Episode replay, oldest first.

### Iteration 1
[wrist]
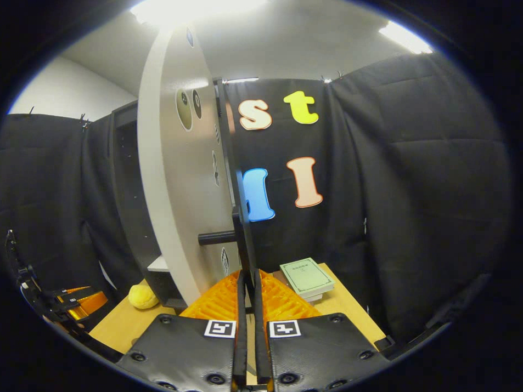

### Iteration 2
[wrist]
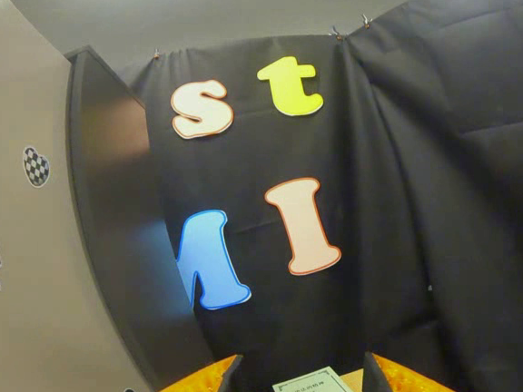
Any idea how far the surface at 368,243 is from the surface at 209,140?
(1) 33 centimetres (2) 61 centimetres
(2)
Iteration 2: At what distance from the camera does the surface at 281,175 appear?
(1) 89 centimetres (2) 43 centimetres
(1)
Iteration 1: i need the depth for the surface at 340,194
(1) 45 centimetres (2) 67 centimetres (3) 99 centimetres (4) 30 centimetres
(3)
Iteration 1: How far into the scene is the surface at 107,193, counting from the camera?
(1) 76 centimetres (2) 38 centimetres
(1)
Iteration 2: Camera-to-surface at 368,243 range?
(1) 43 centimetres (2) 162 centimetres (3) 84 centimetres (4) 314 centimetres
(3)
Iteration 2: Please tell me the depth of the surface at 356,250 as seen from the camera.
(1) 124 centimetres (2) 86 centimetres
(2)
